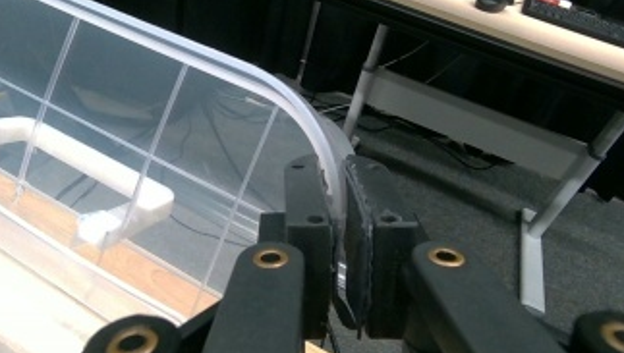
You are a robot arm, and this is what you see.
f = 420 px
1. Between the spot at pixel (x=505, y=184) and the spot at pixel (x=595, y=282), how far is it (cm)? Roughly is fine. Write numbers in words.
Forty-nine centimetres.
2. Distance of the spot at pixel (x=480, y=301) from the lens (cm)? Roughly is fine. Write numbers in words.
Six centimetres.
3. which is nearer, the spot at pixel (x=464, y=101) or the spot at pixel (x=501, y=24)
The spot at pixel (x=501, y=24).
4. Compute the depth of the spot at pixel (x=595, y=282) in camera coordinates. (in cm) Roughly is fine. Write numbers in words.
One hundred forty-six centimetres.
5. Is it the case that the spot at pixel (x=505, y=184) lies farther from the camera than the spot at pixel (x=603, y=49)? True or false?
True.
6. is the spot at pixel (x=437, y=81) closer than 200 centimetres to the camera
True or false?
True.
